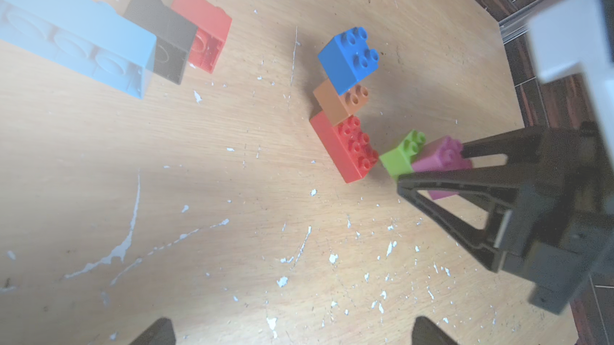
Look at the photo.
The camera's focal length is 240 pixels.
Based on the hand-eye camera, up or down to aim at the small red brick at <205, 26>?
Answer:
up
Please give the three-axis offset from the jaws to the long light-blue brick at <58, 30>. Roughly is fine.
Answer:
left by 105 mm; up by 99 mm; forward by 69 mm
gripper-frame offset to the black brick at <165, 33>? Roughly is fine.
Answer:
left by 65 mm; up by 99 mm; forward by 89 mm
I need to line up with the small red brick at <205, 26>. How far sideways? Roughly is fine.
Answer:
left by 48 mm
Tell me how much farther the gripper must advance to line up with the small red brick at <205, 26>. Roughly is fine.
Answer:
108 mm
